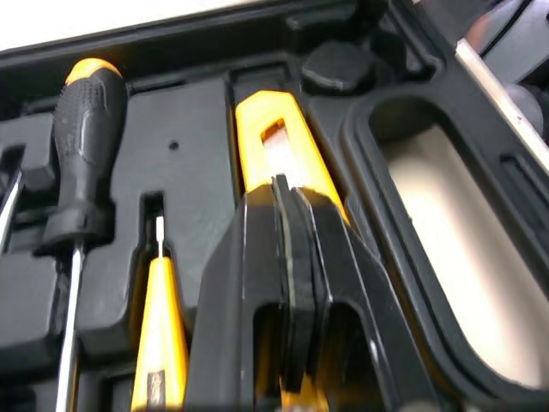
Distance, the surface at (533, 281) to the surface at (323, 182)?
=> Roughly 0.059 m in a straight line.
Distance, the surface at (134, 388) to the surface at (229, 182)?
=> Roughly 0.060 m in a straight line.
Distance, the surface at (506, 234) to the surface at (87, 311)?
=> Roughly 0.112 m in a straight line.
is the surface at (87, 311) more distant from the lens than the surface at (324, 35)
(yes/no)
=> no
I want to know how far the surface at (533, 281) is from the camera.
=> Maybe 0.085 m.
